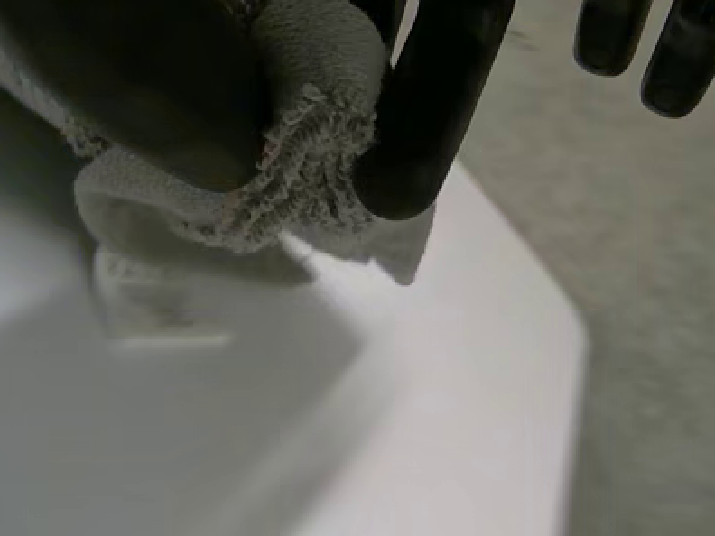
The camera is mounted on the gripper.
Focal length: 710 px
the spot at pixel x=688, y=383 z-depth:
24.7 inches
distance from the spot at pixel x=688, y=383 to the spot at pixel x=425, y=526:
17.5 inches
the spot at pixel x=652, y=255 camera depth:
24.0 inches
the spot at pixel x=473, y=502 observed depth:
12.3 inches
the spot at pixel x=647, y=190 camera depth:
23.6 inches
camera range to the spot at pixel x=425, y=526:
10.9 inches
